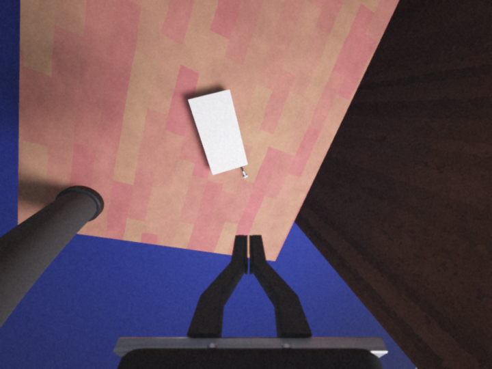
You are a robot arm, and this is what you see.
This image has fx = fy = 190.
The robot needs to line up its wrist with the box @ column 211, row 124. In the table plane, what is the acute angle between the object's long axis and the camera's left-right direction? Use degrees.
~77°.
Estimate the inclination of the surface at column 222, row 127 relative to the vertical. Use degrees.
~90°.
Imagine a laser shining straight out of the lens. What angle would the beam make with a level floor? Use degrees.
~65°.
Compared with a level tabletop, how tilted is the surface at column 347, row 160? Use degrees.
~90°.
